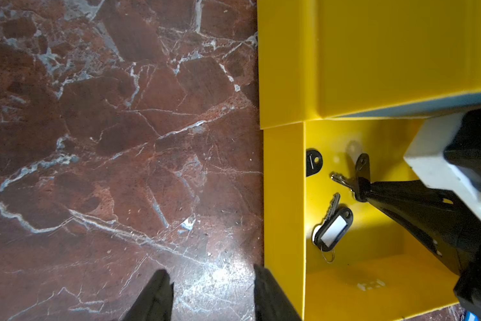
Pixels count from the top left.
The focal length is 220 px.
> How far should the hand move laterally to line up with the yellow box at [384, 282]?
right: 6.3 in
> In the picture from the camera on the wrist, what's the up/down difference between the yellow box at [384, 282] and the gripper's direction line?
down: 3.9 in
